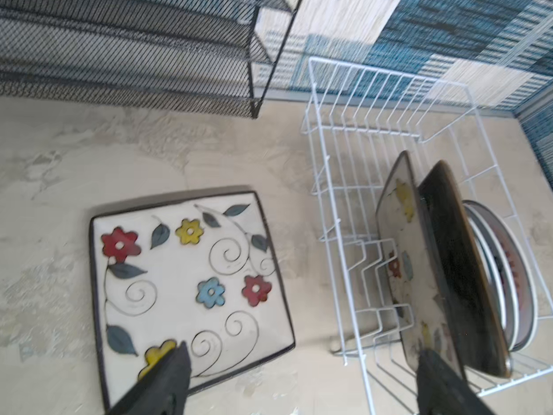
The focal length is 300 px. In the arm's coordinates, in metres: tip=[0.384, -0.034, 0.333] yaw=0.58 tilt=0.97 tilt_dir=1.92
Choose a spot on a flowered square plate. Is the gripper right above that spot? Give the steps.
Flowered square plate: at (183, 262)
Where the gripper would land: (216, 361)
Offset right in the image ≈ -0.053 m
Offset up in the image ≈ 0.105 m
Image right, in the arm's axes = (cos(yaw), sin(yaw)) = (cos(0.58), sin(0.58)) = (0.836, 0.548)
Image up, in the arm's axes = (-sin(yaw), cos(yaw)) = (-0.548, 0.836)
Move = offset right * image right + offset up * image up = -0.053 * (0.836, 0.548) + 0.105 * (-0.548, 0.836) = (-0.102, 0.059) m
Goal = tip + move = (0.384, -0.034) + (-0.102, 0.059) = (0.282, 0.025) m
Distance to move = sqrt((-0.102)^2 + 0.059^2) = 0.118 m
Lined up (within 0.02 m)? 0.118 >= 0.02, so no
